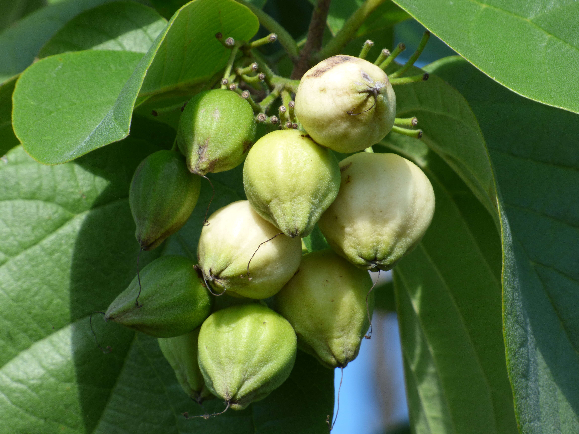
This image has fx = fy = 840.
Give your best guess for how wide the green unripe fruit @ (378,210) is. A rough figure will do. 3 cm
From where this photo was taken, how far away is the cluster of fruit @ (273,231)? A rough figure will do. 19 cm
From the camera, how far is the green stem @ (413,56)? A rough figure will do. 20 cm
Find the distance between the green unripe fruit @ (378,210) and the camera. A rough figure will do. 19 cm
